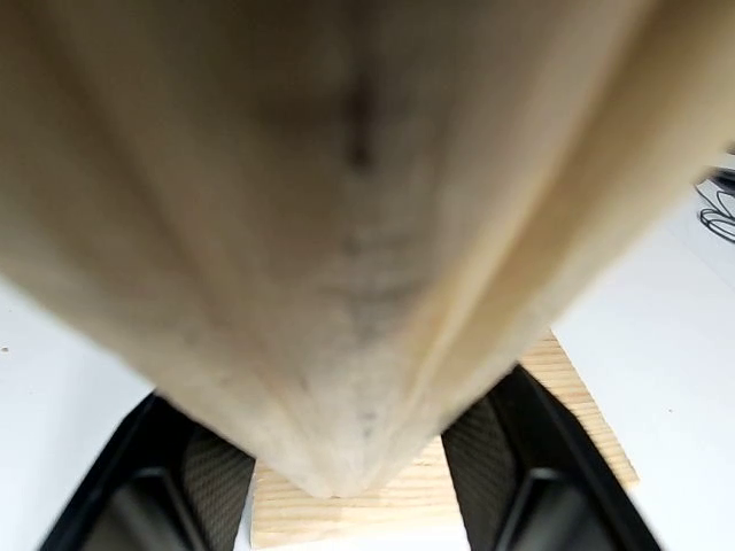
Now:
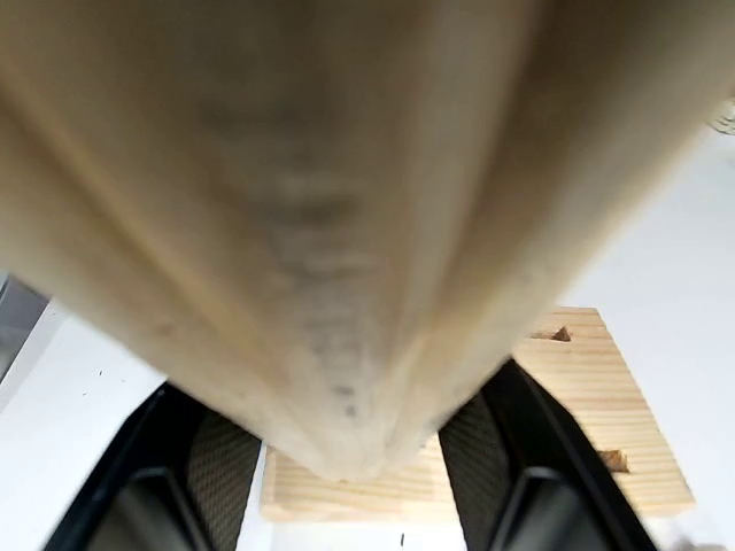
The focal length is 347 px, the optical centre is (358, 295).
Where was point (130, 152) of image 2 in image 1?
out of view
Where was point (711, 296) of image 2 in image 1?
[617, 319]
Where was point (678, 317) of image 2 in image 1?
[592, 341]
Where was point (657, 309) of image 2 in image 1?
[574, 335]
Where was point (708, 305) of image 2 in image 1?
[616, 328]
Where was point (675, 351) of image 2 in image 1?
[594, 377]
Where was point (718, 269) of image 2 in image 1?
[620, 291]
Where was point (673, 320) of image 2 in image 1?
[589, 345]
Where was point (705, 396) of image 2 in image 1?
[623, 420]
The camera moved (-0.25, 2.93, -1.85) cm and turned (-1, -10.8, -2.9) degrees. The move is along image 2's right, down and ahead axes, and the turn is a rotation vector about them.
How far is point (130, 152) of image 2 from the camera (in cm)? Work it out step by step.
In image 1: out of view, so can't triangulate
Depth by eye ≈ 5.4 cm
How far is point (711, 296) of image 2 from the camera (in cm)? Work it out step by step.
In image 1: (617, 319)
Lens distortion: small
With the camera's turn undone = (617, 319) rotated by (1, 10.8, 2.9) degrees = (735, 334)
Parallax in y = 334 - 296 = 38 px
Pixels from centre = 334 - 295 = 39 px
Depth = (focal length × move down - pixels from centre × move ahead) / parallax = (347 × 2.93 - 39 × (-1.85)) / 38 = (1016.71 - (-72.15)) / 38 = 1088.86 / 38 = 28.7 cm
